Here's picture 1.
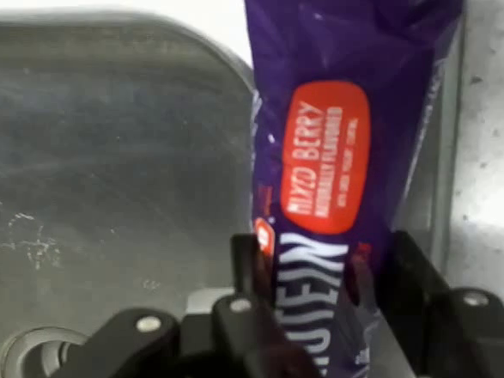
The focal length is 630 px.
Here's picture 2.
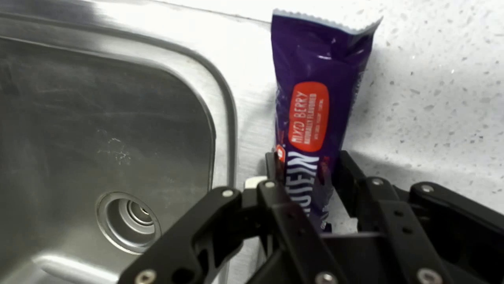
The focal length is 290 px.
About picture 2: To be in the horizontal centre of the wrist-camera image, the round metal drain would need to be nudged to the right.
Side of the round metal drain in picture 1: left.
